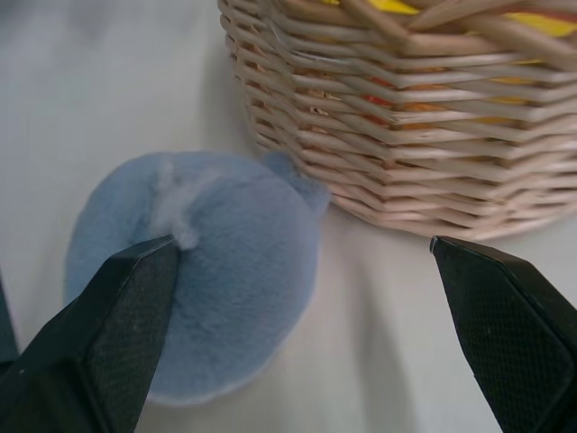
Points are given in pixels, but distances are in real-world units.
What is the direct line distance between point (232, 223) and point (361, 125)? About 5.8 cm.
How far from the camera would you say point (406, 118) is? About 11.3 cm.
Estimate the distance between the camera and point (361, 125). About 12.5 cm.
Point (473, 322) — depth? About 8.1 cm.
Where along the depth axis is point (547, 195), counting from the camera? About 14.3 cm.
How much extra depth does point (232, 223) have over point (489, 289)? About 2.9 cm.
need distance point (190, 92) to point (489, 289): About 21.8 cm.
